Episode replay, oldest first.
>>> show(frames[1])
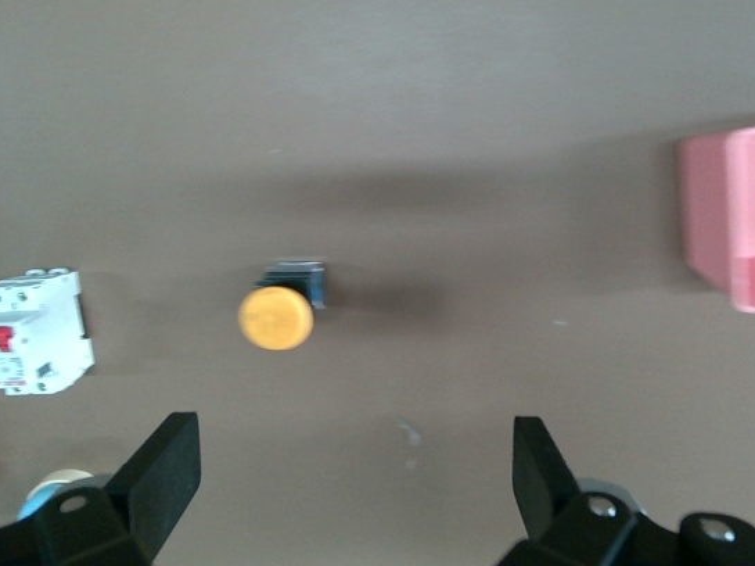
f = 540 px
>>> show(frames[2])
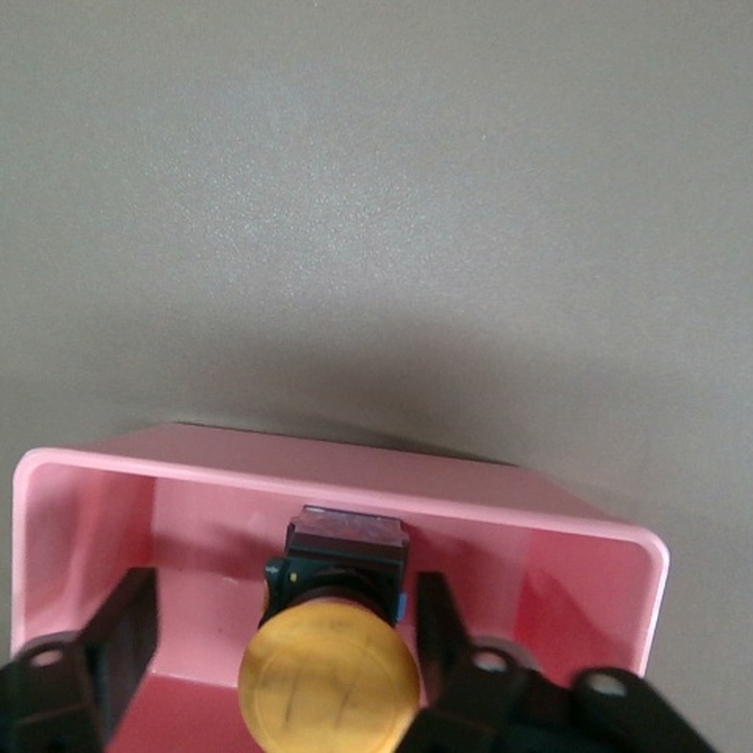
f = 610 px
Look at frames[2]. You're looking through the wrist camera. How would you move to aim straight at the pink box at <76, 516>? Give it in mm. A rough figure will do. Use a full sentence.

In the wrist camera view, aligning the jaws with the pink box at <76, 516> takes a move of 55 mm left and 25 mm up.

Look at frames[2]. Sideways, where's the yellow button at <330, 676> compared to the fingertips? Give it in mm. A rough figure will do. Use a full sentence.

The left/right gap between the gripper fingers and the yellow button at <330, 676> measures 10 mm right.

